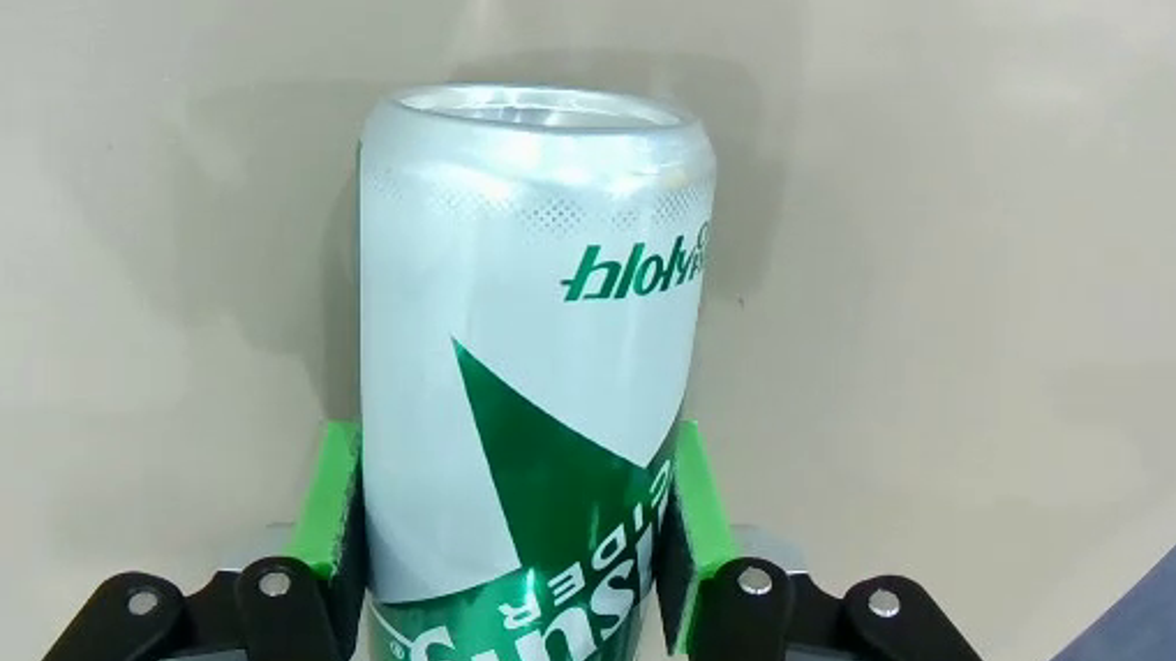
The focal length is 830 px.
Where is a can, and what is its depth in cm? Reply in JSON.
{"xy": [530, 213], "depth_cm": 10.1}
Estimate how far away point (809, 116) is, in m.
0.15
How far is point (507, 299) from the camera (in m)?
0.10
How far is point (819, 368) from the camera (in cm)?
17.1
